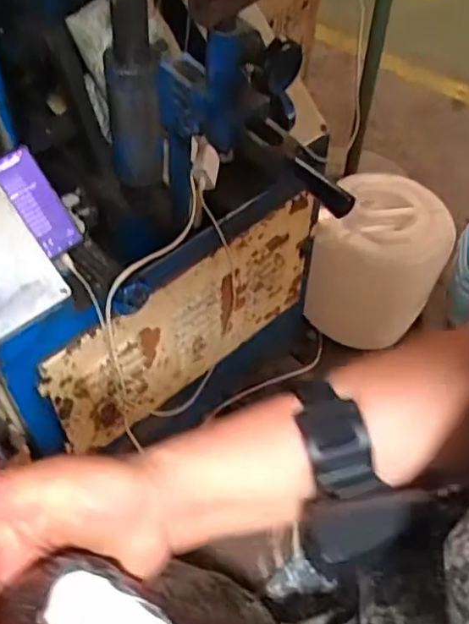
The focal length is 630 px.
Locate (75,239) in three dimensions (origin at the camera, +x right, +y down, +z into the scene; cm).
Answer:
(-23.0, -10.5, 89.9)

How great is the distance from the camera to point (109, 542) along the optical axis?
31.1cm

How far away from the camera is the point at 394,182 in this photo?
145.5cm

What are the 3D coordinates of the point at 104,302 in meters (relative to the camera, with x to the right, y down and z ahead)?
(-0.182, -0.014, 0.870)

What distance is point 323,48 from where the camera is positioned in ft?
7.856

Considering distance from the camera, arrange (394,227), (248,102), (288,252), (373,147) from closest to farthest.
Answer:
1. (248,102)
2. (288,252)
3. (394,227)
4. (373,147)

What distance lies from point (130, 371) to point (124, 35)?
509 millimetres

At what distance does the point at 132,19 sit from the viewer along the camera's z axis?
730 millimetres

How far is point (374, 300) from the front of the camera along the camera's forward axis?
1.501 metres

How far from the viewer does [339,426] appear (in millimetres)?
348

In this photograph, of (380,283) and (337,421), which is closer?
(337,421)

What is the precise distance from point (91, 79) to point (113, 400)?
502mm

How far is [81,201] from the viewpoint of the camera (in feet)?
3.091

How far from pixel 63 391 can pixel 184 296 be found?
9.51 inches

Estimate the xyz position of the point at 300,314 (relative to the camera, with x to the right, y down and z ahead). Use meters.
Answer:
(0.159, 0.007, 1.545)

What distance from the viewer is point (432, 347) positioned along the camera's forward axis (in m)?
0.370

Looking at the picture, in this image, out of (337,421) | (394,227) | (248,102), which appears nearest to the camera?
(337,421)

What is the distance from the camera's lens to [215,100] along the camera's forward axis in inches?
26.13

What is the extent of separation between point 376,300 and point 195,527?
122.6 cm

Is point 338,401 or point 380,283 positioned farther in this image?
point 380,283

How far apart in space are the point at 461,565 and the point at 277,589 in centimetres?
25.2

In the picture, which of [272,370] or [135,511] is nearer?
[135,511]

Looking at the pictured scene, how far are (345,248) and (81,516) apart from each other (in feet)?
3.827
